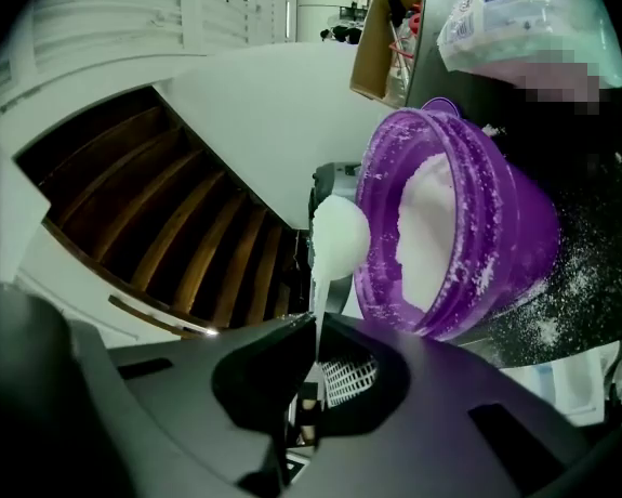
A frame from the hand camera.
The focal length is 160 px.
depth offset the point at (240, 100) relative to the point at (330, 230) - 0.817 m
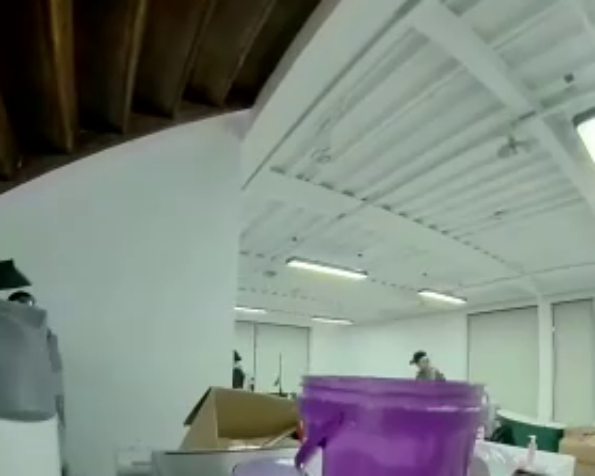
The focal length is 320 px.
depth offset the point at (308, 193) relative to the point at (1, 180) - 1.829 m
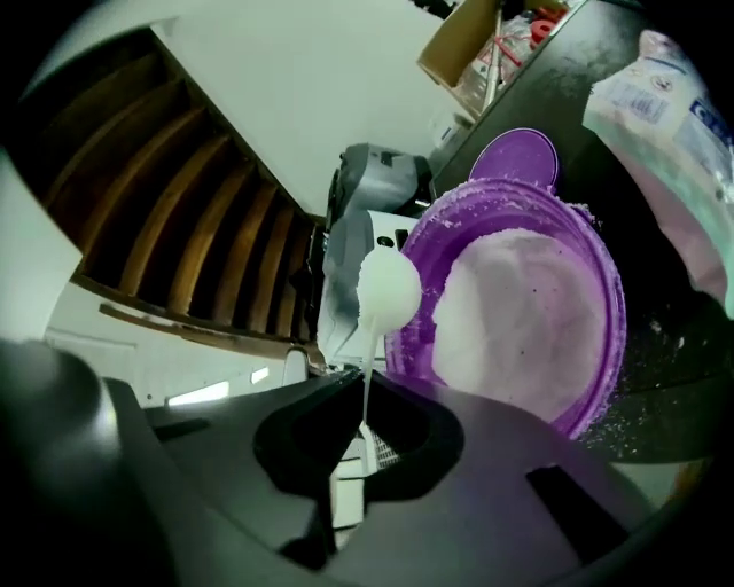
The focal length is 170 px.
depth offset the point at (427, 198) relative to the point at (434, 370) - 0.713 m
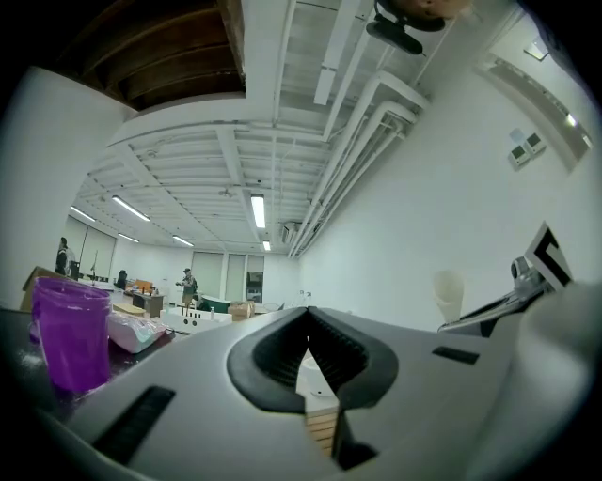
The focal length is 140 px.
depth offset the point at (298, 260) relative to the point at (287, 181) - 2.688 m
